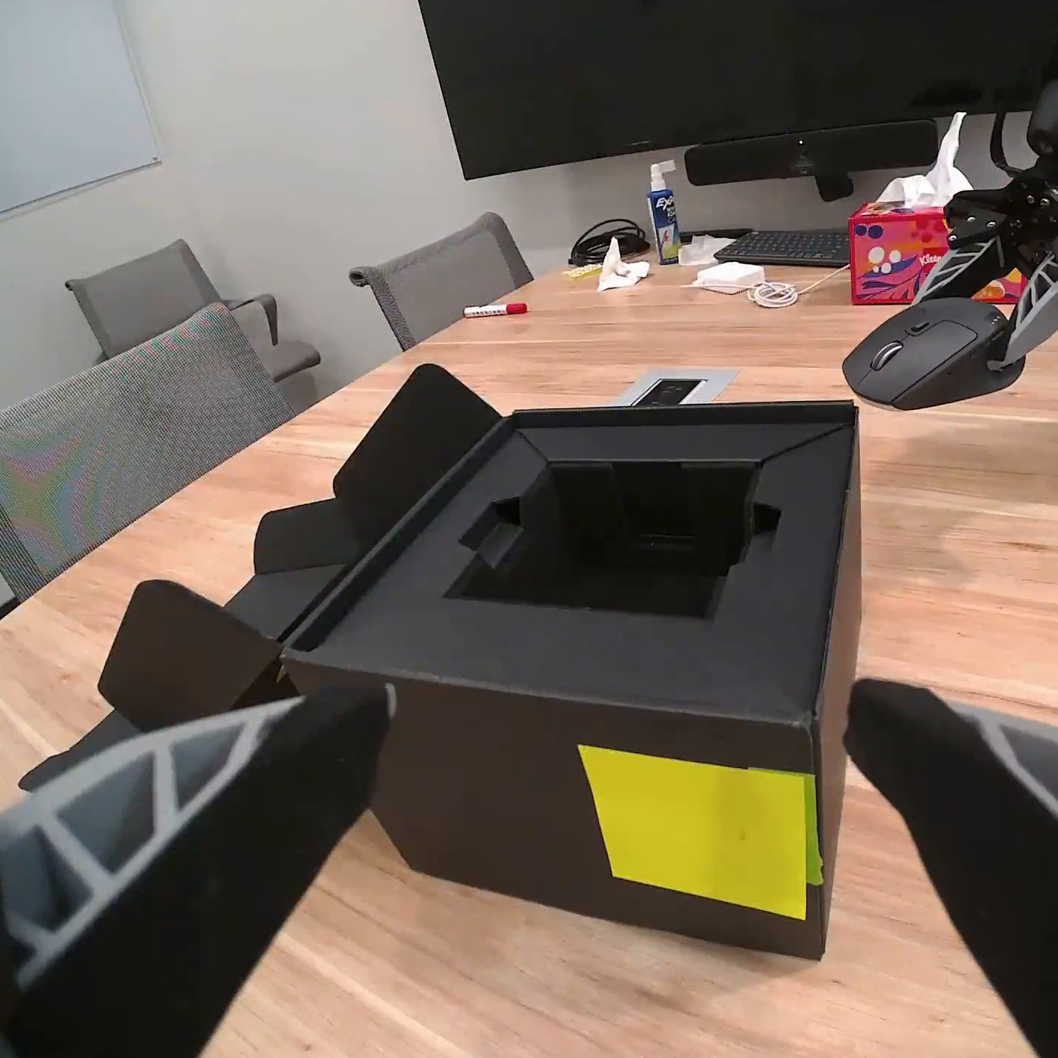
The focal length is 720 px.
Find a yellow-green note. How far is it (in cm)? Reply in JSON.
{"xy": [703, 828], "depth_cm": 24.6}
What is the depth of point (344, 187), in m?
1.981
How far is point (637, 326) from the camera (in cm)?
107.8
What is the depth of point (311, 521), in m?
0.604
